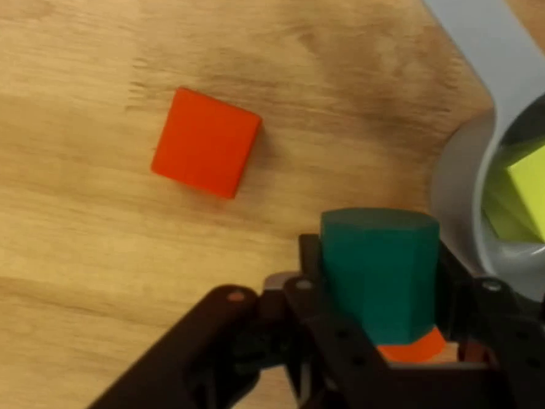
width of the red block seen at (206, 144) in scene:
0.032m
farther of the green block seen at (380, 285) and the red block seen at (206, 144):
The red block
